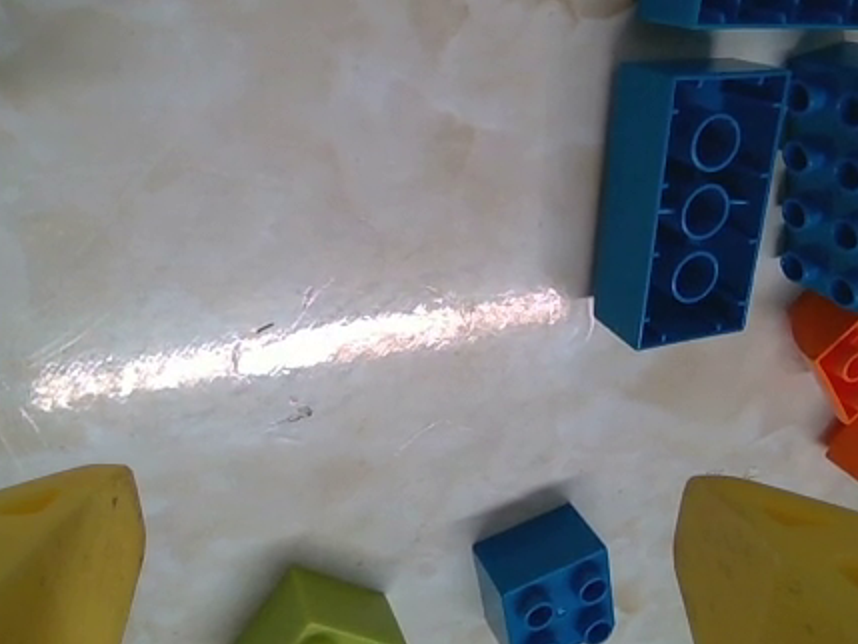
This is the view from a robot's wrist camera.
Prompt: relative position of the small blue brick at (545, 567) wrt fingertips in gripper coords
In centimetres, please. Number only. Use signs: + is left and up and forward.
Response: (-3.5, -10.0, 7.6)

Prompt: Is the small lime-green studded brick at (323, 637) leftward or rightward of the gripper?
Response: left

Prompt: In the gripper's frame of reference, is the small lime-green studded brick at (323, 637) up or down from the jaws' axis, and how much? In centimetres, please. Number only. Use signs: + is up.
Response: -9.6

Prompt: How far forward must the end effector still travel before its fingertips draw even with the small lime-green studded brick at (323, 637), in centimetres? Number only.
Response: 5.3

